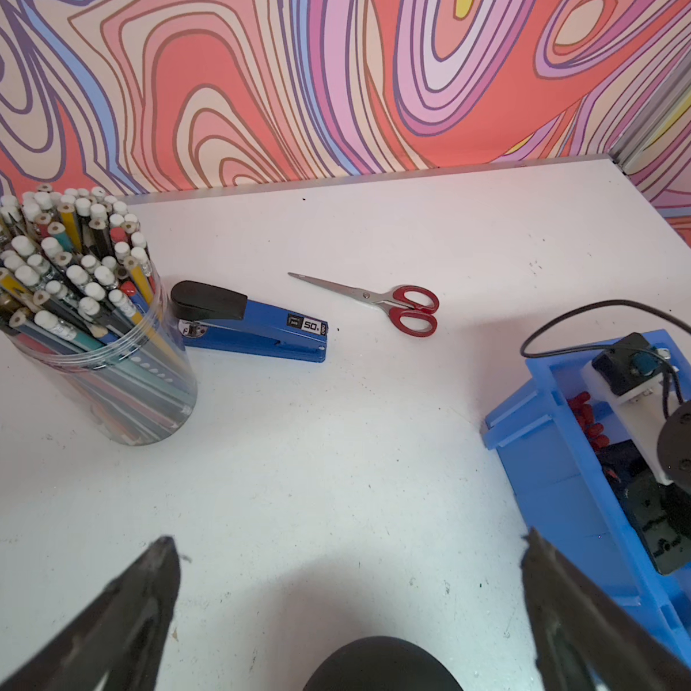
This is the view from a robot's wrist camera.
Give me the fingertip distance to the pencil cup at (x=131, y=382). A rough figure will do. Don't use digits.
Two hundred seventeen millimetres
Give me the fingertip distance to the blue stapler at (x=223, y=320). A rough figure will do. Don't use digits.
Two hundred ninety millimetres
